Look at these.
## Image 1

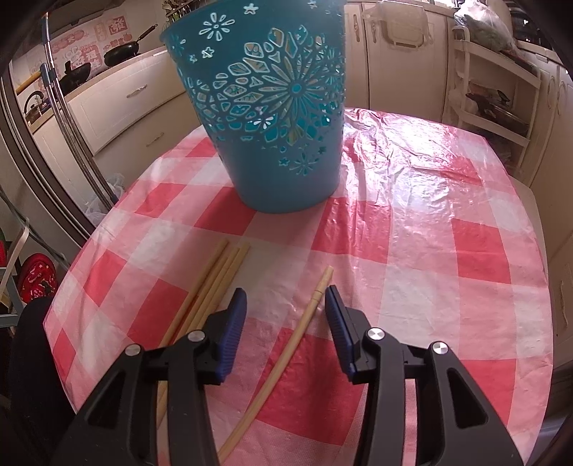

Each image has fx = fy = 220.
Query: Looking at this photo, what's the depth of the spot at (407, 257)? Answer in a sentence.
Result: It's about 0.134 m away.
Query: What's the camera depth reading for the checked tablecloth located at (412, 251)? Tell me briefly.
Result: Somewhere near 0.136 m.
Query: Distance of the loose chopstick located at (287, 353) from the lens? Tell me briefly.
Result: 0.110 m from the camera.
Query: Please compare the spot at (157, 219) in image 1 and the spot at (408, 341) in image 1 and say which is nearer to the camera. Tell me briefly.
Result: the spot at (408, 341) in image 1
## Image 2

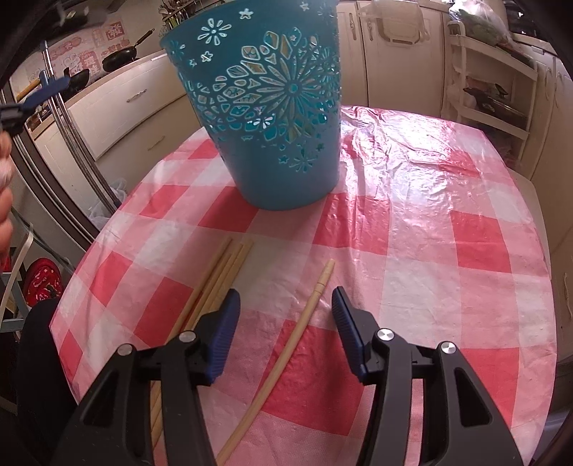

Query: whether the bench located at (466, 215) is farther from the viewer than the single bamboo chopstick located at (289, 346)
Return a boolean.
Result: true
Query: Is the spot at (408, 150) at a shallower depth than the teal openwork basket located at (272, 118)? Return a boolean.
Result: false
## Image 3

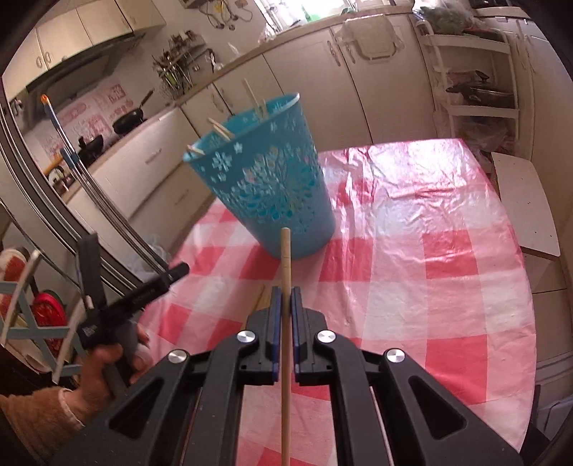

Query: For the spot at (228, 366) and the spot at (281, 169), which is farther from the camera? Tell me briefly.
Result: The spot at (281, 169).
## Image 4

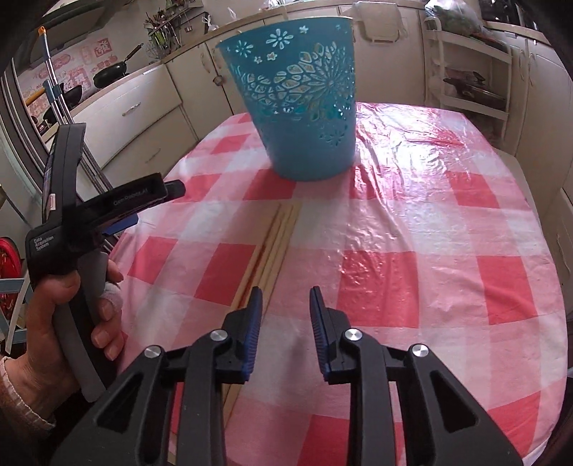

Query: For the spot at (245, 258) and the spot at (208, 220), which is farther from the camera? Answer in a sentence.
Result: That would be the spot at (208, 220).
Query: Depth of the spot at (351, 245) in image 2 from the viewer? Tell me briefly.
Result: Approximately 0.149 m.
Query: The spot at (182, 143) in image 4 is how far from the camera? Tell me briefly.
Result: Depth: 1.300 m.
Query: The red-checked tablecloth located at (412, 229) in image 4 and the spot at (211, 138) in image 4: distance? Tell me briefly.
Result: 0.375 m or so.
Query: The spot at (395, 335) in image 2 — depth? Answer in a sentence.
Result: The spot at (395, 335) in image 2 sits about 0.075 m away.
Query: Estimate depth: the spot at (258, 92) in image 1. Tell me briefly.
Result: 0.096 m or so.
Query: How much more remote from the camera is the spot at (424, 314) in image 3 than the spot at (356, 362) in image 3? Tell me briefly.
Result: Roughly 0.086 m farther from the camera.
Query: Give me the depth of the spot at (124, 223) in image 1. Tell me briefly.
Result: 0.216 m or so.
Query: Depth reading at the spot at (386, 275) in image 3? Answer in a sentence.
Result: I'd say 0.193 m.
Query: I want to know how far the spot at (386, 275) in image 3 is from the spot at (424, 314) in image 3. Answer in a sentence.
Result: It comes to 0.055 m.
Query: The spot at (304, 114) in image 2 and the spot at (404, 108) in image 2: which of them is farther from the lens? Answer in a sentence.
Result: It's the spot at (404, 108) in image 2.
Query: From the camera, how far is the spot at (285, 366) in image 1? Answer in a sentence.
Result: The spot at (285, 366) in image 1 sits about 0.106 m away.
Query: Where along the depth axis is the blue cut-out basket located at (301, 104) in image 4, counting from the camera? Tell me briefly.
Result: Depth: 0.153 m.
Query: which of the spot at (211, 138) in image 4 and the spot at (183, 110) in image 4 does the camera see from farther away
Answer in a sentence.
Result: The spot at (183, 110) in image 4 sits farther back.
